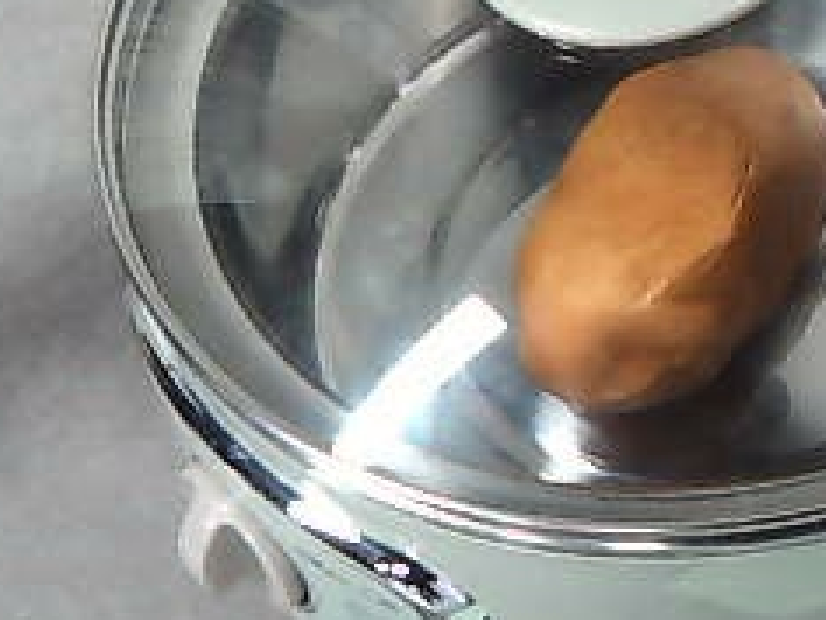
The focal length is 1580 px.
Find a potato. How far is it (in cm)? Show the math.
Position in the image: (677, 229)
Edges: (572, 404), (776, 57)
Size in pixels = sqrt((776 - 572)^2 + (404 - 57)^2) = 403 px
Physical size: about 9.0 cm
Depth = focal length * physical size / size in pixels = 1580 * 9.0 / 403 = 35.3 cm
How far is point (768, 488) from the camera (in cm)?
26.8
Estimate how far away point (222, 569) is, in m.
0.344
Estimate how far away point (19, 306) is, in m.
0.504
